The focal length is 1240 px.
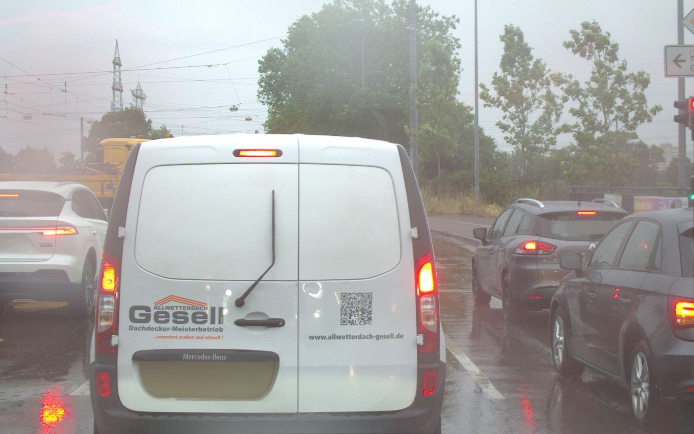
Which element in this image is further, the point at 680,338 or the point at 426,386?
the point at 680,338

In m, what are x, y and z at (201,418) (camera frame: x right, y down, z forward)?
(-0.66, 0.95, 5.73)

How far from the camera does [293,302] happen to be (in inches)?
227

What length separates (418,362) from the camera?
5.84m

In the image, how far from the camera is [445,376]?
5.80 metres

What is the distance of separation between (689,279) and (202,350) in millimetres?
3146

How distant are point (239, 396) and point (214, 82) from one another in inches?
57.4

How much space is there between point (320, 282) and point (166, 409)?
0.92 metres

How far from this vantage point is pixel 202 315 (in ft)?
18.9

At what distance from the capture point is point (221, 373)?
5745mm

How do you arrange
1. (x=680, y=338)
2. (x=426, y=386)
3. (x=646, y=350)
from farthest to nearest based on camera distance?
(x=646, y=350) > (x=680, y=338) > (x=426, y=386)

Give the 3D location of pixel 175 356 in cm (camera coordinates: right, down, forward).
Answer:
(-78, 66, 574)

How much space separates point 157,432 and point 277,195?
3.99ft

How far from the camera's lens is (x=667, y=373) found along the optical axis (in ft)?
24.3

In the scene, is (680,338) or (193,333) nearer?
(193,333)

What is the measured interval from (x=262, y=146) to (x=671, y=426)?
126 inches

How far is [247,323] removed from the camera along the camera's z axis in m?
5.77

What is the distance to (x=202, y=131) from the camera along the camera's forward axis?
5.74 metres

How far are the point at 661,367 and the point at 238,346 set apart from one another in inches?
116

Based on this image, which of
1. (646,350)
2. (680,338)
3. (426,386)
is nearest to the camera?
(426,386)

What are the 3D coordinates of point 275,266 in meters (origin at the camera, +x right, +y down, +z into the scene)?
(-0.32, 0.25, 5.76)

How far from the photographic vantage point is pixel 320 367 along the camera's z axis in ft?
18.9
